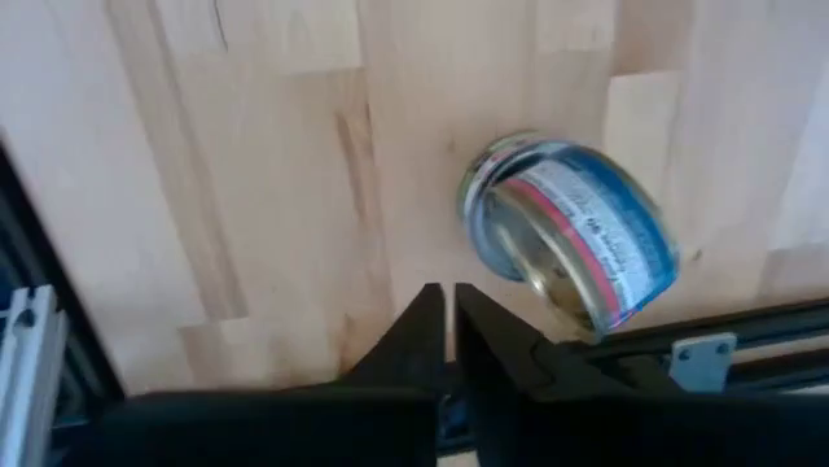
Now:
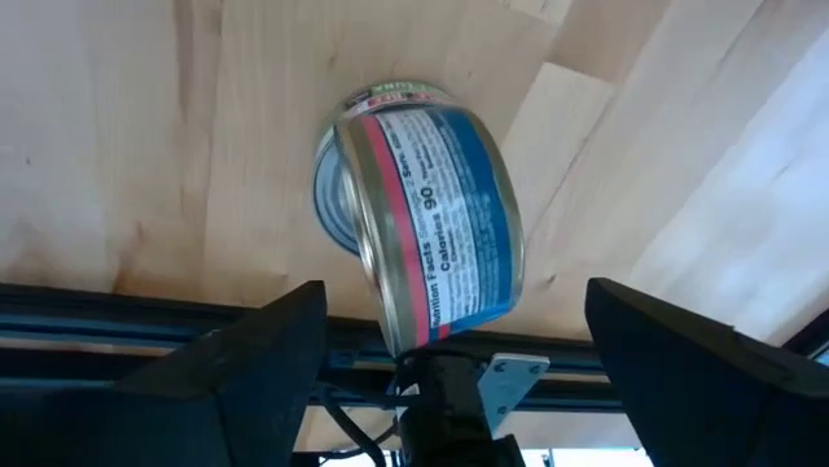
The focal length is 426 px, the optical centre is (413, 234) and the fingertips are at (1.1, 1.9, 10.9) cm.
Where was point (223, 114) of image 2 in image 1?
[387, 210]
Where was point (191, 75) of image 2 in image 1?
[360, 191]
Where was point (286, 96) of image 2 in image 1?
[428, 181]
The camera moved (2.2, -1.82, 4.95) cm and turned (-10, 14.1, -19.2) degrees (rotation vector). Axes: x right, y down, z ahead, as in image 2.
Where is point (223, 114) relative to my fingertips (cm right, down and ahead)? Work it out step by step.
In image 1: (387, 210)
Lens distortion: small
Without the rotation = (387, 210) rotated by (10, -14.1, 19.2) degrees = (301, 106)
Parallax in x = 301 - 223 = 78 px
Pixels from centre = 301 - 413 = -112 px
Depth = (focal length · move right - pixels from centre · move ahead) / parallax = (426 · 2.2 - (-112) · 4.95) / 78 = (937.2 - (-554.4)) / 78 = 1491.6 / 78 = 19.1 cm
Right of the camera = (x - centre x) · depth / focal length = (223 - 413) · 19.1 / 426 = -8.5 cm
Down from the camera = (y - centre y) · depth / focal length = (114 - 234) · 19.1 / 426 = -5.4 cm
From the fingertips = (right, down, depth) - fingertips = (-8.5, -5.4, 19.1) - (1.1, 1.9, 10.9) = (-9.6, -7.3, 8.2) cm
Between the fingers? no
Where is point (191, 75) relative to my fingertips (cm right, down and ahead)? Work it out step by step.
In image 1: (360, 191)
Lens distortion: small
Without the rotation = (360, 191) rotated by (10, -14.1, 19.2) degrees = (278, 74)
Parallax in x = 278 - 191 = 87 px
Pixels from centre = 278 - 413 = -135 px
Depth = (focal length · move right - pixels from centre · move ahead) / parallax = (426 · 2.2 - (-135) · 4.95) / 87 = (937.2 - (-668.25)) / 87 = 1605.45 / 87 = 18.5 cm
Right of the camera = (x - centre x) · depth / focal length = (191 - 413) · 18.5 / 426 = -9.6 cm
Down from the camera = (y - centre y) · depth / focal length = (75 - 234) · 18.5 / 426 = -6.9 cm
From the fingertips = (right, down, depth) - fingertips = (-9.6, -6.9, 18.5) - (1.1, 1.9, 10.9) = (-10.7, -8.8, 7.6) cm
Between the fingers? no
